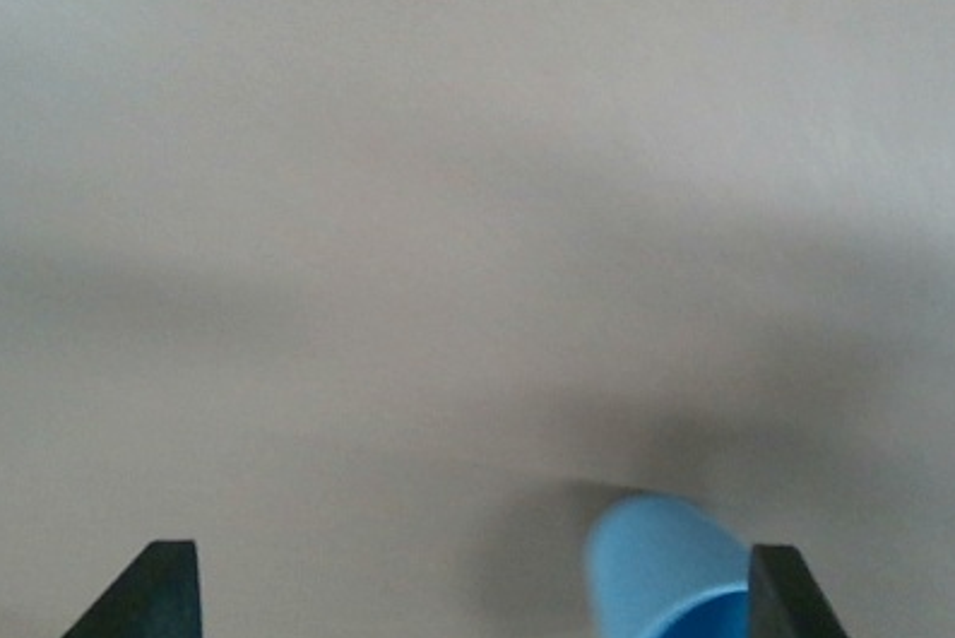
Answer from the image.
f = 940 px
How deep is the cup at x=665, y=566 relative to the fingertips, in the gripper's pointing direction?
about 6.0in
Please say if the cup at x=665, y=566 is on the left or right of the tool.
right
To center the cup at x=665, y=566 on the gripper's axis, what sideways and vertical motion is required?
2.2in to the right; 2.5in down
